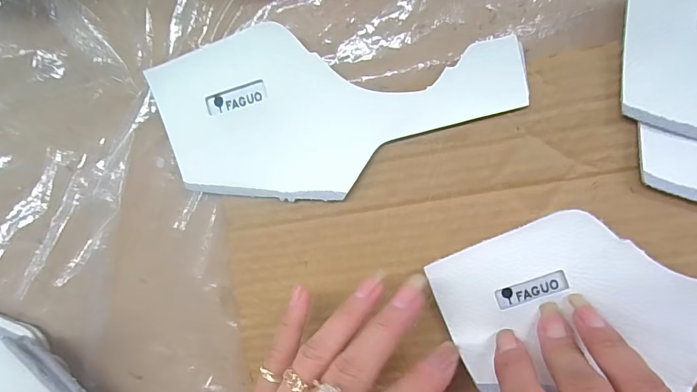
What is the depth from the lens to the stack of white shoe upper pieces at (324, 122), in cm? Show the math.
Edges: (144, 76), (529, 100)
Real size across the view ≈ 20.6 cm
Size in pixels = √((529 − 144)² + (100 − 76)²) = 386 px
Focal length ≈ 400 px
Distance from the camera = focal length × real size ÷ size in pixels = 400 × 20.6 ÷ 386 = 21.3 cm
